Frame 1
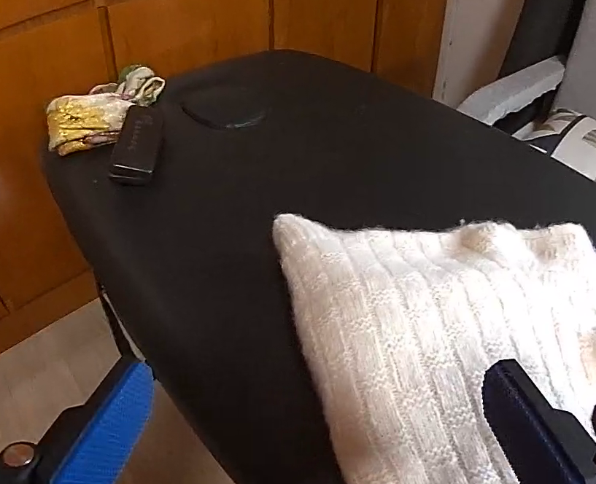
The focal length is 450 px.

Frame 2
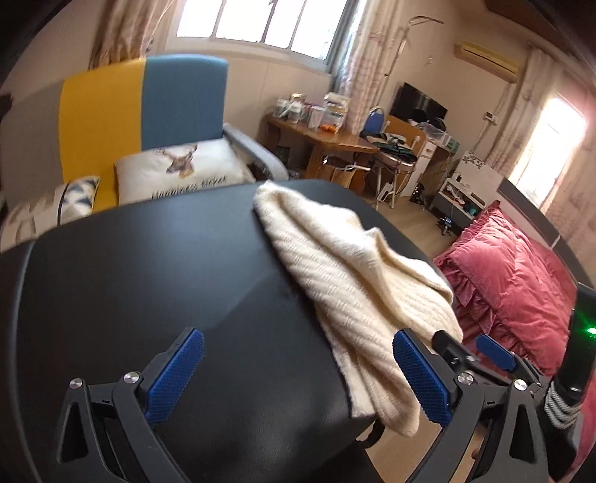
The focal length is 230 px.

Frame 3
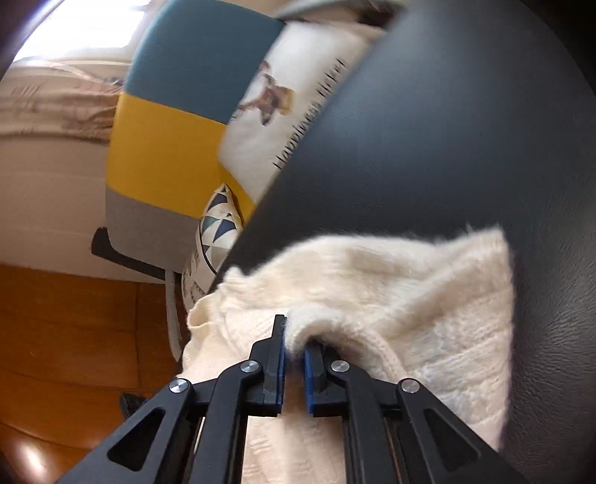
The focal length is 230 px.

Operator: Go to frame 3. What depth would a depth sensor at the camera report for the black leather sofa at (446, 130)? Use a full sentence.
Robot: The camera is separated from the black leather sofa at (446, 130) by 0.076 m.
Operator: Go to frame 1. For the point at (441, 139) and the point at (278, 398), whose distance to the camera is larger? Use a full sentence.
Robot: Out of the point at (441, 139) and the point at (278, 398), the one further from the camera is the point at (441, 139).
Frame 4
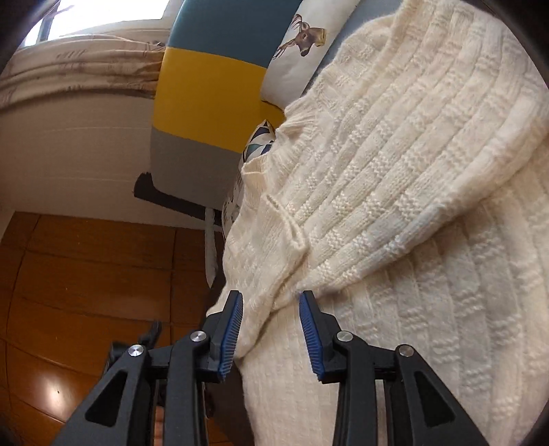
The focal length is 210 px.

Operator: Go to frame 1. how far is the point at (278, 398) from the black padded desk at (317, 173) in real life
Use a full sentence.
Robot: The distance from the black padded desk at (317, 173) to the point at (278, 398) is 0.262 m.
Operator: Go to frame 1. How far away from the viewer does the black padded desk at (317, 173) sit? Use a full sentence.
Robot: The distance between the lens and the black padded desk at (317, 173) is 0.481 m.
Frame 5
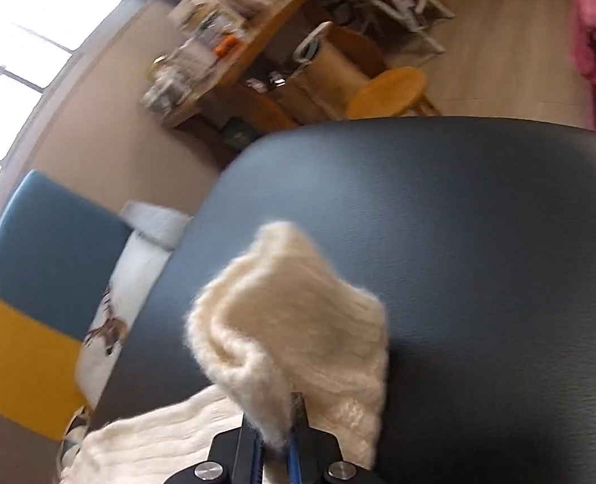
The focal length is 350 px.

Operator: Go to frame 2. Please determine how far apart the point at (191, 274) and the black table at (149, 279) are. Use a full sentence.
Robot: The estimated distance from the black table at (149, 279) to the point at (191, 274) is 0.061 m.
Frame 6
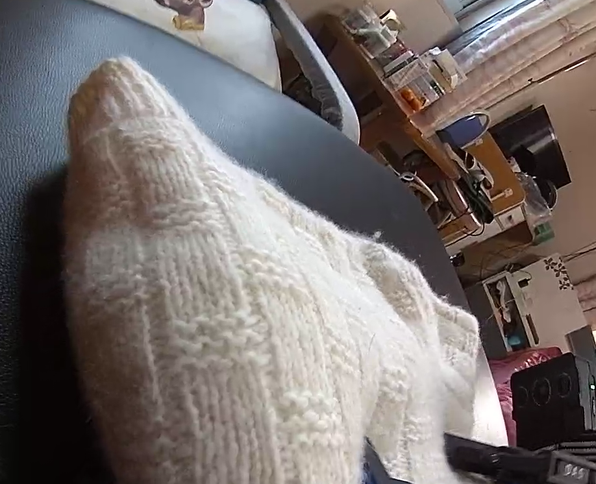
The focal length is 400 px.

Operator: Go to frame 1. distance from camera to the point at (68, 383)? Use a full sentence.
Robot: Measured from the camera, the point at (68, 383) is 0.790 m away.
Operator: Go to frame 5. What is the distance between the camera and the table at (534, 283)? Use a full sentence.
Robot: The distance between the lens and the table at (534, 283) is 0.128 m.
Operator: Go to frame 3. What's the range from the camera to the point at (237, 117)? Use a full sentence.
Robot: The point at (237, 117) has a depth from the camera of 0.471 m.
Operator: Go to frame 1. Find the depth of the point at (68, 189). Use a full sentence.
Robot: From where the picture was taken, the point at (68, 189) is about 0.470 m away.
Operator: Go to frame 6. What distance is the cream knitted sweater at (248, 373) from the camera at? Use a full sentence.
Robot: Relative to the camera, the cream knitted sweater at (248, 373) sits at a depth of 0.086 m.
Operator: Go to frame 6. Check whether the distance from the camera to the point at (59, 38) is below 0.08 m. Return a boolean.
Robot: False
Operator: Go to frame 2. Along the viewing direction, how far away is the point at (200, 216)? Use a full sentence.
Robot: Looking through the camera, the point at (200, 216) is about 0.375 m away.
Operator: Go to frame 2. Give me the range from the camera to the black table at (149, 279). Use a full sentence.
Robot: Measured from the camera, the black table at (149, 279) is 0.261 m away.
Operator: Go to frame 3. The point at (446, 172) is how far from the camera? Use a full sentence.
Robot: The distance from the camera to the point at (446, 172) is 0.078 m.
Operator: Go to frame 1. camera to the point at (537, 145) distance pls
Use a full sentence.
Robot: The distance from the camera to the point at (537, 145) is 0.722 m.
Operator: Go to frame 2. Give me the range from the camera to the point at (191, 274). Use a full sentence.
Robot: The depth of the point at (191, 274) is 0.286 m.
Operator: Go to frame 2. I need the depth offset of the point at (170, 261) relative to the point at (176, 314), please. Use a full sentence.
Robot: Behind the point at (176, 314), at a greater camera distance, sits the point at (170, 261), by 0.050 m.
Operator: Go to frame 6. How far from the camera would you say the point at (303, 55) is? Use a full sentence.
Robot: Judging by eye, the point at (303, 55) is 0.723 m from the camera.
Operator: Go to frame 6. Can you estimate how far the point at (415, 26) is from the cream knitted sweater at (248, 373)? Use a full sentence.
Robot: Measured in 3D, the distance from the cream knitted sweater at (248, 373) to the point at (415, 26) is 1.591 m.
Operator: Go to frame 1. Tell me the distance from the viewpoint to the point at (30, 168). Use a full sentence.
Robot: The picture puts the point at (30, 168) at a depth of 0.672 m.
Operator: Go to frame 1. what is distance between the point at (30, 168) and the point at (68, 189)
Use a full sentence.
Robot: From the point at (30, 168) to the point at (68, 189) it is 0.292 m.
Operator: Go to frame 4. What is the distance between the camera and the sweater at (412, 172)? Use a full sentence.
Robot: Judging by eye, the sweater at (412, 172) is 0.085 m from the camera.
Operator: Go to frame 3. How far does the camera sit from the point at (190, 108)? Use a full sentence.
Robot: Measured from the camera, the point at (190, 108) is 0.517 m away.
